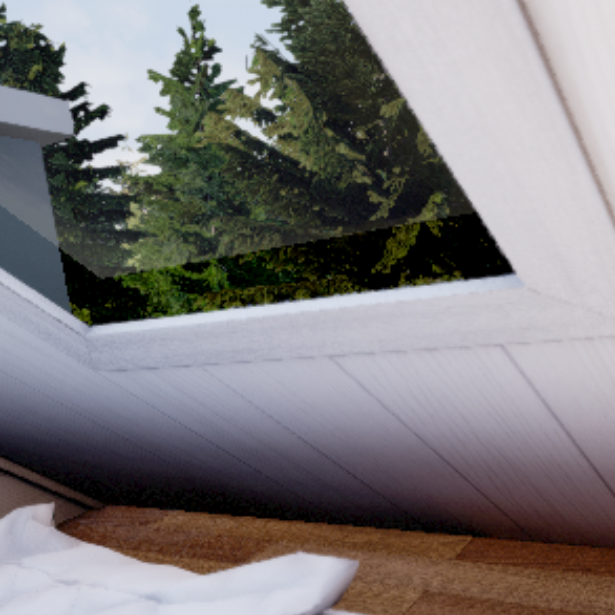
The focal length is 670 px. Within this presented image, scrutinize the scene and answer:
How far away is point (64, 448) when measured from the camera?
169 cm

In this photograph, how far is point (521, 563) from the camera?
1242 mm

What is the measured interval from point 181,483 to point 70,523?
0.57 meters

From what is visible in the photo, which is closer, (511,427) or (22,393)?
(511,427)

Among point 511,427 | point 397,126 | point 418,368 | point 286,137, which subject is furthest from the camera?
point 286,137

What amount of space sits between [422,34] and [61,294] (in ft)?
6.34

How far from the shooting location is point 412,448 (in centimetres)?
105

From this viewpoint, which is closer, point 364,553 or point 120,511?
point 364,553

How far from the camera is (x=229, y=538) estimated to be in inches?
66.9

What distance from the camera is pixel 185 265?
34365 mm

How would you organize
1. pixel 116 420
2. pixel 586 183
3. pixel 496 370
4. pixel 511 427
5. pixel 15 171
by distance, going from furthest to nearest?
pixel 15 171 > pixel 116 420 > pixel 511 427 > pixel 496 370 > pixel 586 183

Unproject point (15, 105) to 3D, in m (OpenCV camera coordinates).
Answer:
(-0.77, -0.55, 1.96)

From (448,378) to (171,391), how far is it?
1.66ft

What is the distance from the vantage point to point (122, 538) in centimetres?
186

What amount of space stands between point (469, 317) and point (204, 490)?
1.18 meters

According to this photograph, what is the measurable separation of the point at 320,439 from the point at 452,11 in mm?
861

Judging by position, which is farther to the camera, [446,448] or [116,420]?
[116,420]

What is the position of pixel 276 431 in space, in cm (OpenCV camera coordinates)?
(-4, 21, 117)

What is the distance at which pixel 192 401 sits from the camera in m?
1.16

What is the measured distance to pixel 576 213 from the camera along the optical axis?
0.48 m

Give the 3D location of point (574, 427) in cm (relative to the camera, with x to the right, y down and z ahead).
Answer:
(35, 15, 82)

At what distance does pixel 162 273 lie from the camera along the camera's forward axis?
30.6 m

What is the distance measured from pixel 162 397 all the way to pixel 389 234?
659 centimetres
